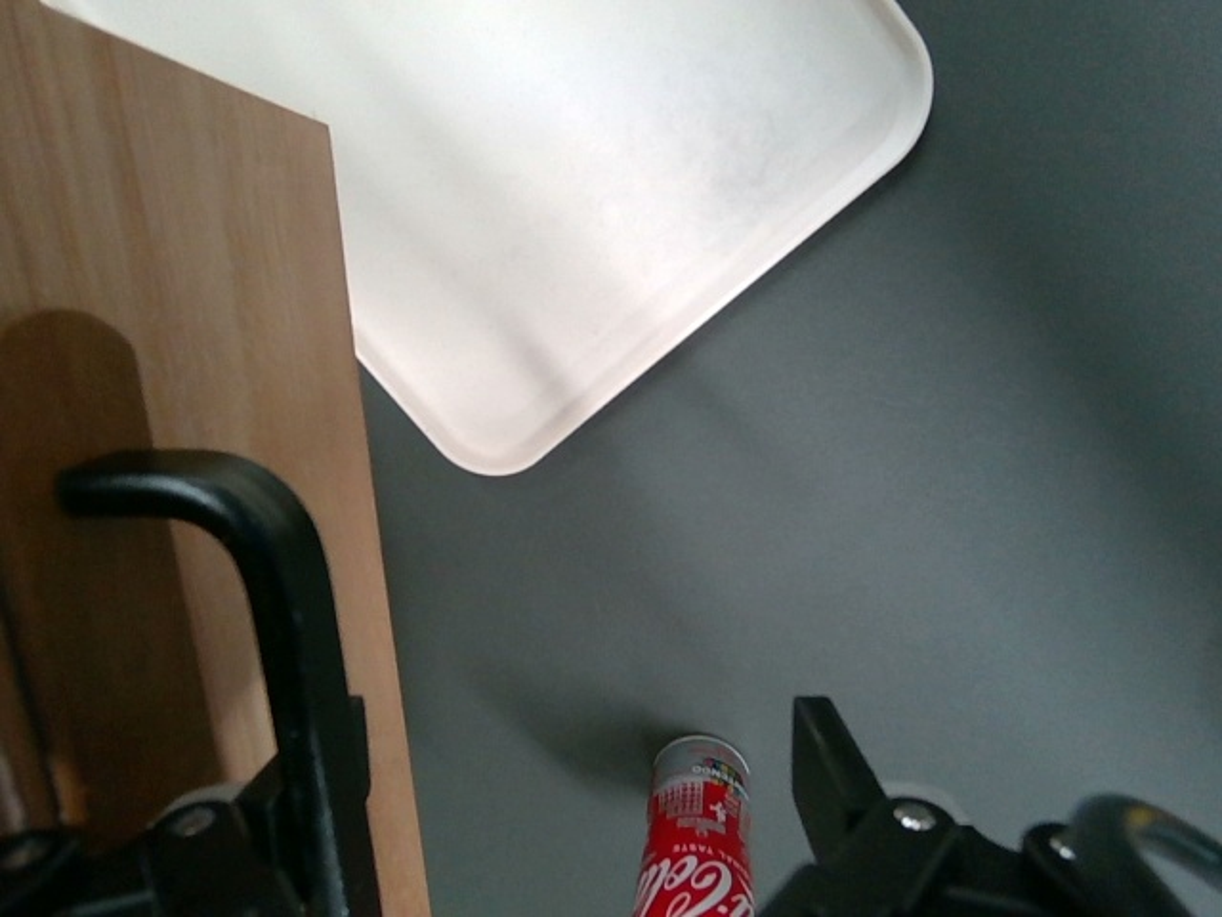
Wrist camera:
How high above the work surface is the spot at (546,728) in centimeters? around 0.0 cm
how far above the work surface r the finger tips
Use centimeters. around 20.7 cm
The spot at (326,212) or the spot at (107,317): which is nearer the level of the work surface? the spot at (326,212)
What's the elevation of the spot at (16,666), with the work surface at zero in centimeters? around 25.9 cm
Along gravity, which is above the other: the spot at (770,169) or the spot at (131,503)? the spot at (131,503)
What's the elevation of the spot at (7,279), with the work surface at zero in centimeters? around 24.1 cm
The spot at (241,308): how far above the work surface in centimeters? around 18.6 cm
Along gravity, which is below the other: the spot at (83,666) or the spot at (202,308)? the spot at (202,308)
